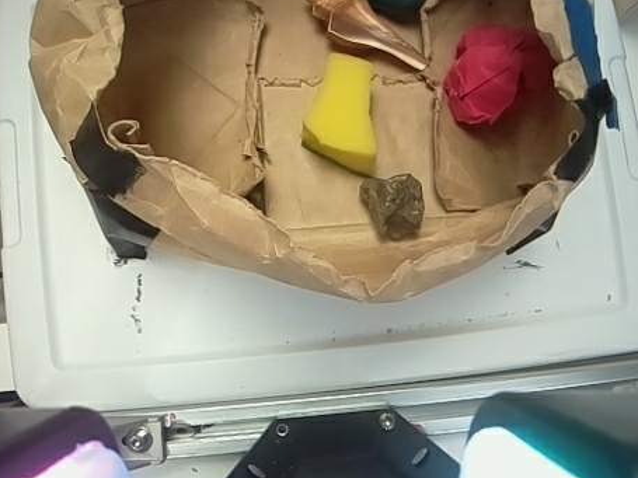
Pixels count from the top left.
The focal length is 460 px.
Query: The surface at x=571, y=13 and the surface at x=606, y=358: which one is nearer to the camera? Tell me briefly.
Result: The surface at x=571, y=13 is nearer.
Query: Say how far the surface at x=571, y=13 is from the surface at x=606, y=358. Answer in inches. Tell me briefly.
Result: That's roughly 8.4 inches.
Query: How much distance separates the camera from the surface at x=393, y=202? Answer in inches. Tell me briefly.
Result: Estimated at 10.4 inches.
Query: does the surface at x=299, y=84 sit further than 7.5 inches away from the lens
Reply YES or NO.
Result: YES.
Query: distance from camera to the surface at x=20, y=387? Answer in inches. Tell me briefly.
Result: It's roughly 10.4 inches from the lens.
